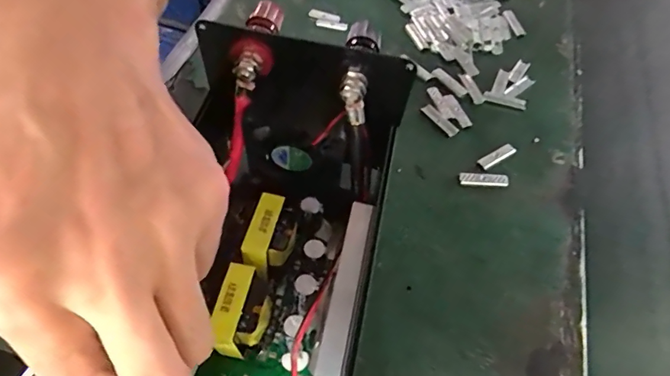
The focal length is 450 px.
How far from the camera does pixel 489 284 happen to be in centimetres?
24.7

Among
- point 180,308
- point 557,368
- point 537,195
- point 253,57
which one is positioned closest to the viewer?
point 180,308

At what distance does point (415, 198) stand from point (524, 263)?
0.233 ft

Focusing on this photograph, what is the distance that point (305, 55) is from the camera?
19.8 cm

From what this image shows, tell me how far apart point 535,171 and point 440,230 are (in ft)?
0.278

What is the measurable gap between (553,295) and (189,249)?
0.200m

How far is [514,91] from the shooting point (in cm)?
33.7

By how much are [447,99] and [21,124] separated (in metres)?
0.260

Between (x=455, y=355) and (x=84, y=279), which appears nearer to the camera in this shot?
(x=84, y=279)

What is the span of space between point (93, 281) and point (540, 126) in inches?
11.57

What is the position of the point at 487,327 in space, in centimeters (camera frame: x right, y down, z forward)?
(7.9, 7.2, 23.3)

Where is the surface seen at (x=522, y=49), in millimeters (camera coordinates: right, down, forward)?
(150, -110, 360)

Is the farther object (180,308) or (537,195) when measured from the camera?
(537,195)

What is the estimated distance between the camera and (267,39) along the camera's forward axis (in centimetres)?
19.4

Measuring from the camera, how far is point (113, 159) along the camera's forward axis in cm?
13.5

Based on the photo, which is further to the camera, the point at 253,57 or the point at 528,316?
the point at 528,316

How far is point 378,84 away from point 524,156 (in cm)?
15.3

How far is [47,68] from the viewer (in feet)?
0.460

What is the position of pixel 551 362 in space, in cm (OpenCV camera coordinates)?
(10.8, 8.7, 22.4)

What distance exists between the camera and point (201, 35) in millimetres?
199

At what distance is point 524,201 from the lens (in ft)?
0.920

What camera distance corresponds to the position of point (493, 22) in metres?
0.371

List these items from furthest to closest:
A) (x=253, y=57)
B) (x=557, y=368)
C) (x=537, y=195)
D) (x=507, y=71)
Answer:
(x=507, y=71) → (x=537, y=195) → (x=557, y=368) → (x=253, y=57)
